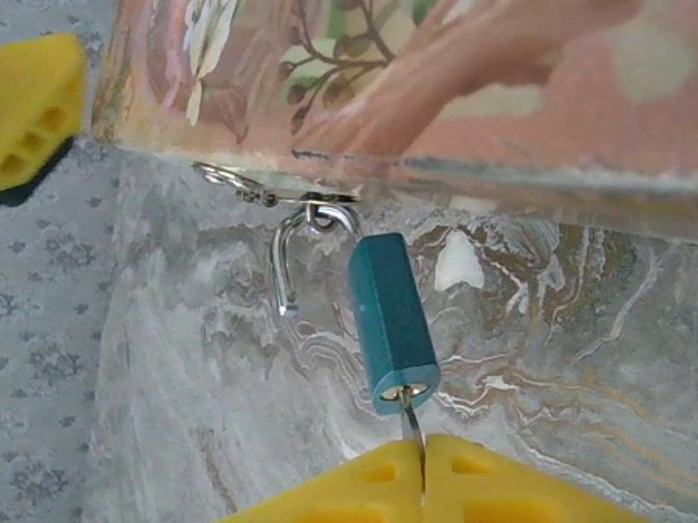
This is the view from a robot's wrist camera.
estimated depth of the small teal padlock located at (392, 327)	10.0 centimetres
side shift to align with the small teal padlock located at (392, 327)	Left by 0.5 centimetres
